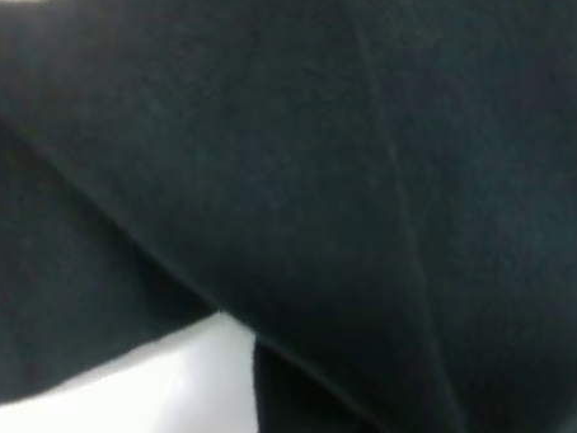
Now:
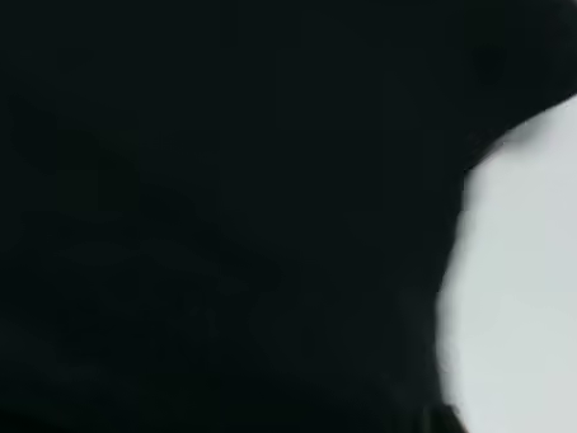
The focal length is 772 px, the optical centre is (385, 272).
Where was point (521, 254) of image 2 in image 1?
out of view
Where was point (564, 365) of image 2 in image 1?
out of view
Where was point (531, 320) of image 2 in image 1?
out of view
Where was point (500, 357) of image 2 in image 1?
out of view
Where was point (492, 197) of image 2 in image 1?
out of view
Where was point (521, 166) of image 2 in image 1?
out of view
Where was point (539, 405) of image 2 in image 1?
out of view
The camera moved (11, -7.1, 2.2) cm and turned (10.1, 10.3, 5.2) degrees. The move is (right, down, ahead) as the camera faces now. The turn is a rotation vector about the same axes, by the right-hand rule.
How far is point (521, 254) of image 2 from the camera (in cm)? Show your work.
Same point in image 1: out of view, so can't triangulate
Estimated depth ≈ 23.9 cm
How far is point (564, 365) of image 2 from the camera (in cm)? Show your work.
Same point in image 1: out of view, so can't triangulate
Estimated depth ≈ 25.7 cm
